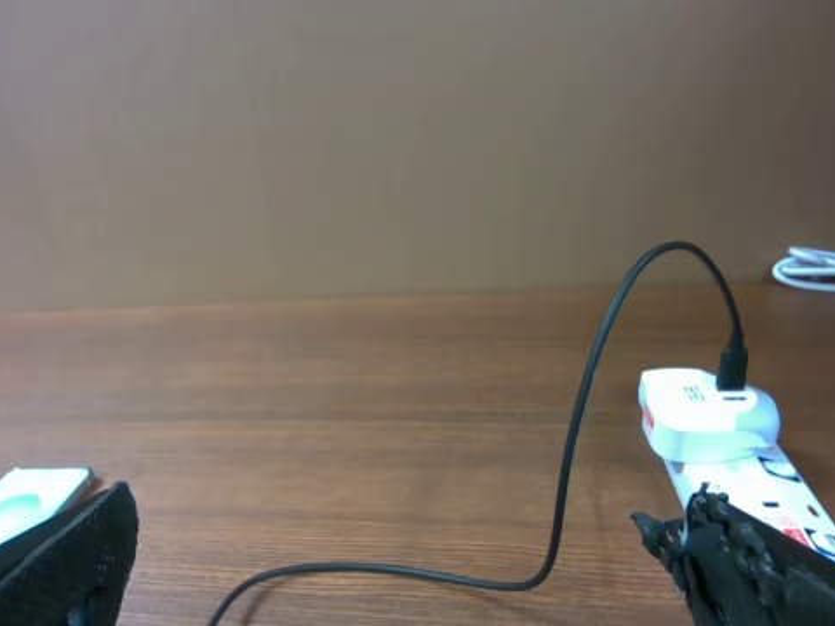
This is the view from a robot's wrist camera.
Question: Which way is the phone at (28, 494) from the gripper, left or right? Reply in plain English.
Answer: Looks like left.

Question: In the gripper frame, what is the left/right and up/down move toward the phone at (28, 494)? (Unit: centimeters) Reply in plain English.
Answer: It's 25.6 cm to the left and 19.6 cm down.

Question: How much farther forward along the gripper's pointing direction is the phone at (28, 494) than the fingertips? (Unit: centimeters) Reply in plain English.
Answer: 21.6 cm along the approach axis.

